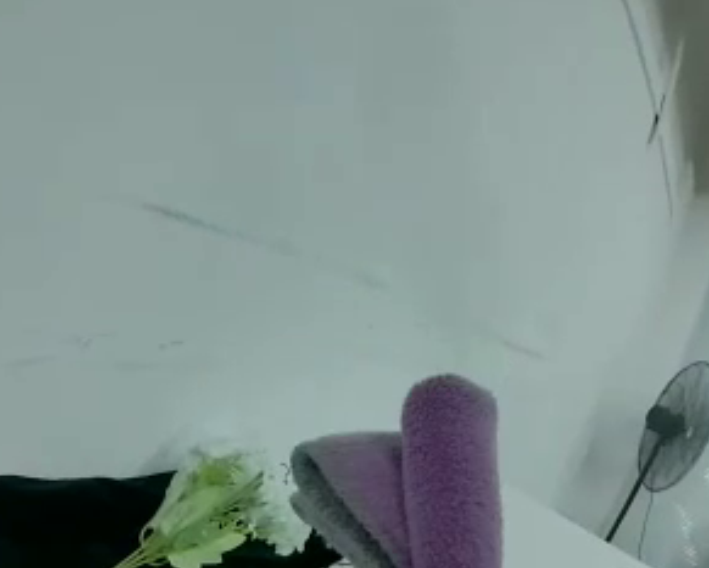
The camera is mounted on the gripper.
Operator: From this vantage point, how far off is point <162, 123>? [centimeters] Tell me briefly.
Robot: Roughly 36.3 centimetres.
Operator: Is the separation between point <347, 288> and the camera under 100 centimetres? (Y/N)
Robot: Y
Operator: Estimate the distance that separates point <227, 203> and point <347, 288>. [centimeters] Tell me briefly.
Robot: Best guess: 19.6 centimetres.
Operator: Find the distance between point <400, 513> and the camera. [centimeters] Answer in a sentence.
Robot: That's 8.5 centimetres.
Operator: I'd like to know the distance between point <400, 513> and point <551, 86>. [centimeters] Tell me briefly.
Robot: ~90.8 centimetres
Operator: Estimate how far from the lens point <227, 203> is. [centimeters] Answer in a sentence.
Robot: Its depth is about 41.7 centimetres.
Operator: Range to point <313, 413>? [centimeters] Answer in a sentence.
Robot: Point <313, 413> sits about 53.0 centimetres away.
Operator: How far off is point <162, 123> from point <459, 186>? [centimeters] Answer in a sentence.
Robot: That's roughly 44.4 centimetres.
